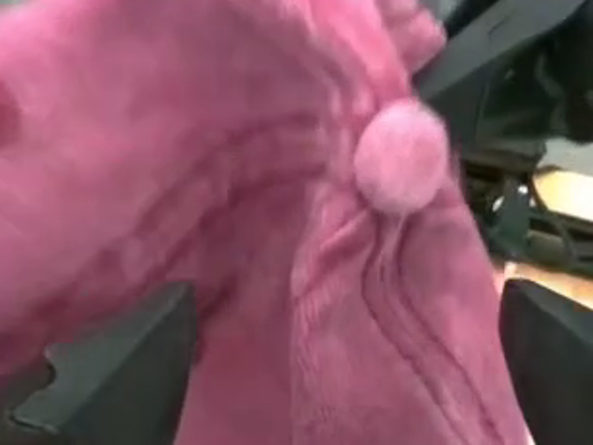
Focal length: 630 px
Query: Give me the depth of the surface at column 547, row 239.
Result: 66.2 centimetres
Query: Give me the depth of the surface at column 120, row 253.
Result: 12.0 centimetres
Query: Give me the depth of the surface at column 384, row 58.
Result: 11.8 centimetres
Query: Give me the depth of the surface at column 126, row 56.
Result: 11.3 centimetres
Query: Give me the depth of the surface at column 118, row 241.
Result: 12.0 centimetres
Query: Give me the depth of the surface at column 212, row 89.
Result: 11.8 centimetres
